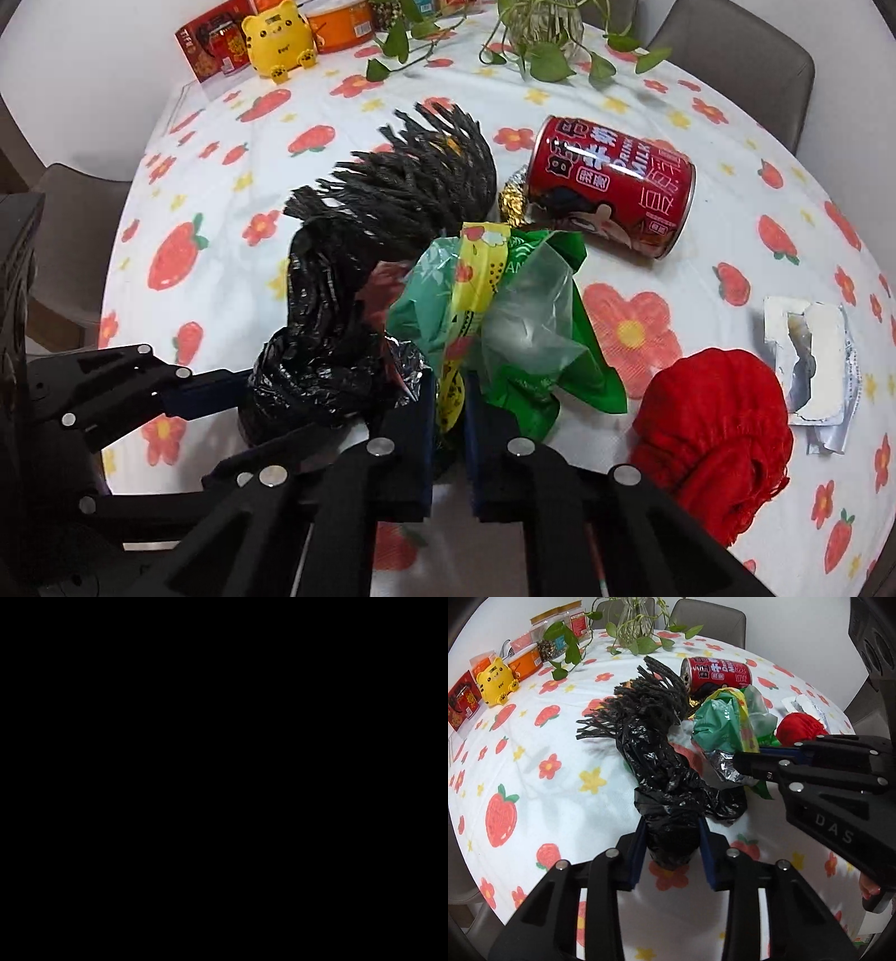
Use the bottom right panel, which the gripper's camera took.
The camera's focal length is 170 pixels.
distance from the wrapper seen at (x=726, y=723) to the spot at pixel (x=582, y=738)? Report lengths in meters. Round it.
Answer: 0.16 m
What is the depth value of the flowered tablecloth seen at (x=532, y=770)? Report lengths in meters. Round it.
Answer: 0.16 m
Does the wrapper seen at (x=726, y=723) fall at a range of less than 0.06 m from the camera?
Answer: no
